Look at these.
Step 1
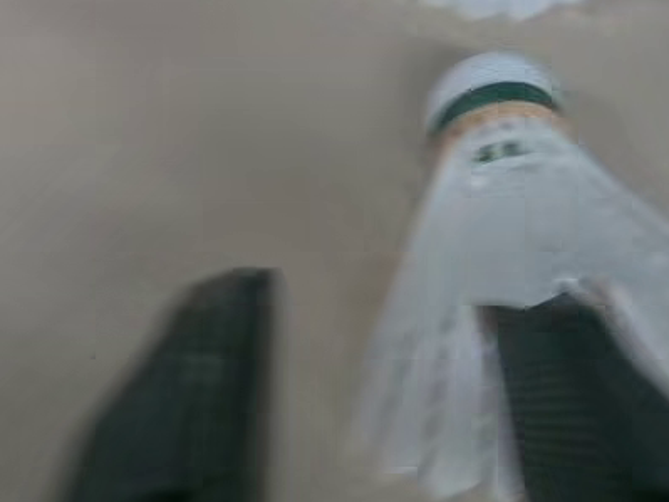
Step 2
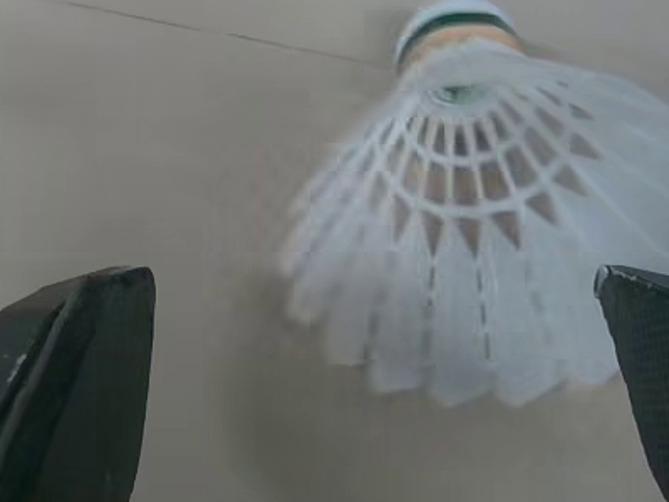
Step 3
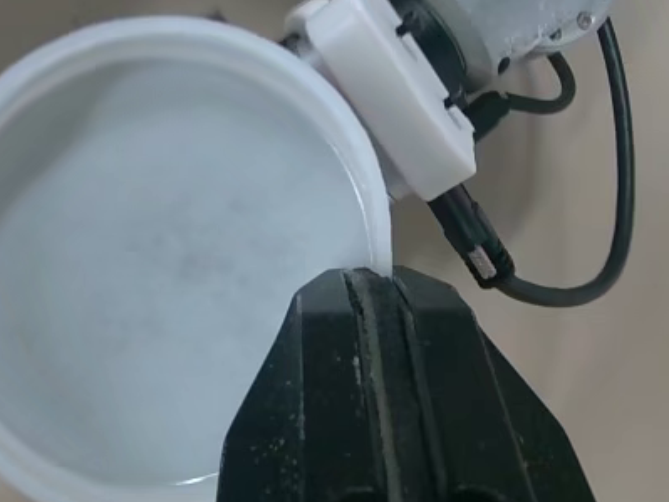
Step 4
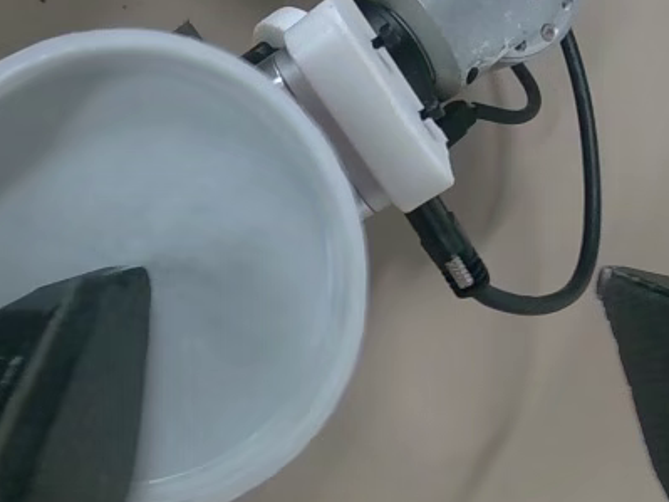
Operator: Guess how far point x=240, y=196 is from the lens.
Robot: 10.2 centimetres from the camera.
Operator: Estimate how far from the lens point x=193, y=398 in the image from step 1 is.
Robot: Roughly 6.4 centimetres from the viewpoint.
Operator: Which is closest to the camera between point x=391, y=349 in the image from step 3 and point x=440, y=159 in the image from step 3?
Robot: The closer one is point x=391, y=349 in the image from step 3.
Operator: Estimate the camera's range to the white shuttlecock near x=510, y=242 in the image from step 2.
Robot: Somewhere near 14.8 centimetres.
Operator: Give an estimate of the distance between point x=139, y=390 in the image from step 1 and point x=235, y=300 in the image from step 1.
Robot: My estimate is 1.9 centimetres.
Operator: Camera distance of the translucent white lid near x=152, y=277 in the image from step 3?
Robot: About 10.8 centimetres from the camera.
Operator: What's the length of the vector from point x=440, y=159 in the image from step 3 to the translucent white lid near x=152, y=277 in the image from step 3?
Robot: Roughly 8.5 centimetres in a straight line.
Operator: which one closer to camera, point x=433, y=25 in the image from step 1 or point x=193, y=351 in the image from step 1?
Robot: It looks like point x=193, y=351 in the image from step 1 is nearer.
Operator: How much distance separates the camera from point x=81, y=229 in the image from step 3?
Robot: I'd estimate 10.4 centimetres.
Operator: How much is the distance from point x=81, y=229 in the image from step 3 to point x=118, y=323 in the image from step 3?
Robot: Around 1.6 centimetres.
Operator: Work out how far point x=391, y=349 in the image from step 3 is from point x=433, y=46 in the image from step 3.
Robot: Roughly 12.4 centimetres in a straight line.
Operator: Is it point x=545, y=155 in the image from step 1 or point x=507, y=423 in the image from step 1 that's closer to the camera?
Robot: Point x=507, y=423 in the image from step 1 is closer to the camera.
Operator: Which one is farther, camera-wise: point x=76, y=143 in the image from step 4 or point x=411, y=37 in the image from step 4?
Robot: Point x=411, y=37 in the image from step 4 is the more distant one.
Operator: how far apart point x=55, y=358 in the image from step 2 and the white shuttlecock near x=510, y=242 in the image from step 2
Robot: It's about 10.7 centimetres.
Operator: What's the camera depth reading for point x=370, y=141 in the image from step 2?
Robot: Approximately 16.1 centimetres.
